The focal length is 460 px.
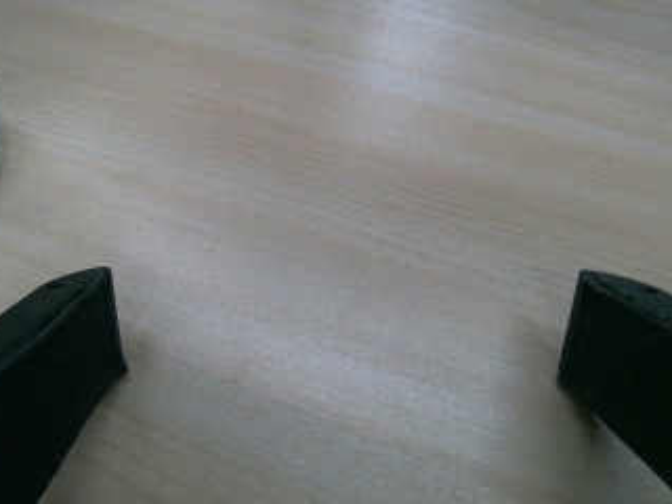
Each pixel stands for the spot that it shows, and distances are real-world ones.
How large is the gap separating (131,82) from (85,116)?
0.018 metres

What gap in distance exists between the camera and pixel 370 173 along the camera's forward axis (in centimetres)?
13.1

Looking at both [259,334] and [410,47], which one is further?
[410,47]

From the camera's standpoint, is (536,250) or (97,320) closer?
(97,320)

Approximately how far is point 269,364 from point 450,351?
4.2 cm

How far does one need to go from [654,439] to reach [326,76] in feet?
0.405

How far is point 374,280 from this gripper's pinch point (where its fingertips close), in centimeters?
1.1

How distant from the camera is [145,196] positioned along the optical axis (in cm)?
12.2

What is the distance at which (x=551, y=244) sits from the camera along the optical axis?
0.409ft

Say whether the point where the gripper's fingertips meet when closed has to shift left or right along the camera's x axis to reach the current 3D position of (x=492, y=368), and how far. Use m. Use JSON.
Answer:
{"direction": "right", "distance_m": 0.037}

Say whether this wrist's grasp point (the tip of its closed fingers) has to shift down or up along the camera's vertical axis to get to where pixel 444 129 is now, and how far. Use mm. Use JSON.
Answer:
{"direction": "up", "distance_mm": 43}

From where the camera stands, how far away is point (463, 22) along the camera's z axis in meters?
0.163

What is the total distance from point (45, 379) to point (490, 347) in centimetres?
9.2

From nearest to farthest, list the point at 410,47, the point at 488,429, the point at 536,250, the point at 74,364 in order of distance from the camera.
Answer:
the point at 74,364 → the point at 488,429 → the point at 536,250 → the point at 410,47

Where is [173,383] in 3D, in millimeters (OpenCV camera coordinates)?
(-37, 30, 101)

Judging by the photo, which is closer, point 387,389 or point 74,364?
point 74,364

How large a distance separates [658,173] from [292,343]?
4.50 inches

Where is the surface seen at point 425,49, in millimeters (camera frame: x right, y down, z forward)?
(30, -68, 156)

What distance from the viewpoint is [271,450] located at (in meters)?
0.097

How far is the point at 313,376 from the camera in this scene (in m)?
0.104

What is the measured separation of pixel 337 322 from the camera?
0.111m

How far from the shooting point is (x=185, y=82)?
0.141 meters

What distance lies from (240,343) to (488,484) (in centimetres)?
6.1

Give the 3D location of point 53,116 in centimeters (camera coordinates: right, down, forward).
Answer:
(-8.6, -4.1, 13.2)

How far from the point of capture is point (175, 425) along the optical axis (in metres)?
0.097

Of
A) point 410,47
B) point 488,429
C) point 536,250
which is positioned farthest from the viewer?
point 410,47

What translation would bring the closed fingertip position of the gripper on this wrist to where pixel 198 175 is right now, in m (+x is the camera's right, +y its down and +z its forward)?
(-0.038, -0.028, 0.013)
